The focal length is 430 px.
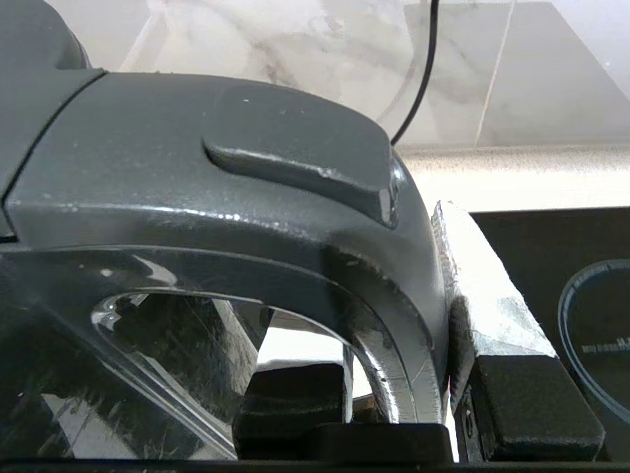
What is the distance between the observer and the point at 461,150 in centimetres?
51.2

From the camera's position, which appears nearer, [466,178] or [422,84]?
[422,84]

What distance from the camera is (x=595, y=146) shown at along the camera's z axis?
1.654ft

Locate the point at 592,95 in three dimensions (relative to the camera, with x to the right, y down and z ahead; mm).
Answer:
(309, -157, 450)

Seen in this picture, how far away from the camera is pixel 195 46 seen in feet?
1.37

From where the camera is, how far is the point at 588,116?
18.54 inches

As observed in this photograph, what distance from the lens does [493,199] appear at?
1.664 ft

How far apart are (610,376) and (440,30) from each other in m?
0.36

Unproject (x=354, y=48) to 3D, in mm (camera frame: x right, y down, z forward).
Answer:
(40, -183, 417)

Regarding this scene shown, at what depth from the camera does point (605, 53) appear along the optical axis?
0.41 meters

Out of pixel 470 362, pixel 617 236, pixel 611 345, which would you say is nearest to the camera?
pixel 470 362

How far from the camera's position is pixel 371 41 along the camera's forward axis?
0.41 m

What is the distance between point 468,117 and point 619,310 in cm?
25.8

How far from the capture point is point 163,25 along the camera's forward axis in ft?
1.32

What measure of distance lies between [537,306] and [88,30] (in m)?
0.50

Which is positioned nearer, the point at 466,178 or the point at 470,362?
the point at 470,362

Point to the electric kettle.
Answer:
(195,191)

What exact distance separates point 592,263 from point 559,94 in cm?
18.9
